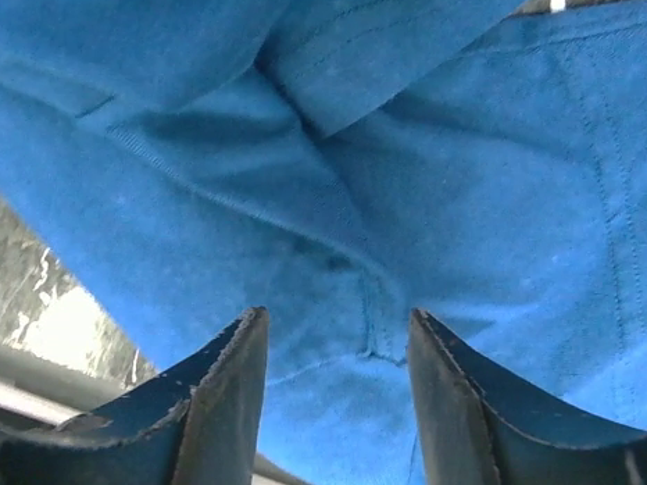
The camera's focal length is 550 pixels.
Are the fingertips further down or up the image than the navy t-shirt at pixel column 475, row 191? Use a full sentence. In the image, the fingertips appear further down.
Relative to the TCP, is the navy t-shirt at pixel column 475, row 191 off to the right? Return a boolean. true
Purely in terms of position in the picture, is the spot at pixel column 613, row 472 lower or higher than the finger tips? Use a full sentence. The spot at pixel column 613, row 472 is lower in the picture.
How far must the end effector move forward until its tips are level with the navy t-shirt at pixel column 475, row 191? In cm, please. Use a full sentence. To be level with the navy t-shirt at pixel column 475, row 191, the gripper must still advance 3.5 cm.
